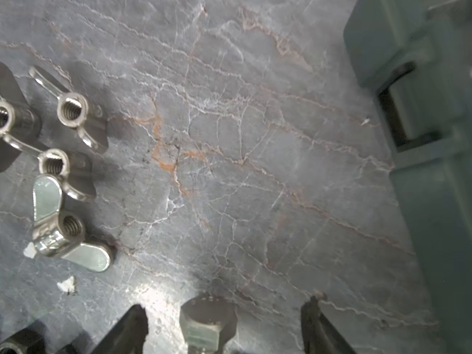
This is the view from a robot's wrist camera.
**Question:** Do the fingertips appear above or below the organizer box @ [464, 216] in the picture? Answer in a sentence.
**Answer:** In the picture, the fingertips are below the organizer box @ [464, 216].

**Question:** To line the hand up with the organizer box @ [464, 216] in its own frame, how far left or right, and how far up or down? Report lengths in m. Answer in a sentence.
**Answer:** Move the gripper 0.081 m to the right and 0.043 m up.

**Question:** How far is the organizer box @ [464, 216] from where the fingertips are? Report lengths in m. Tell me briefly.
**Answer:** About 0.092 m.

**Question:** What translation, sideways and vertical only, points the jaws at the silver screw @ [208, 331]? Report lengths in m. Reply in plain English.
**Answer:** 0.004 m to the left and 0.006 m down to line up with the silver screw @ [208, 331].

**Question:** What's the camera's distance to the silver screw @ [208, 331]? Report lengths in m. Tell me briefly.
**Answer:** The camera is 0.098 m from the silver screw @ [208, 331].

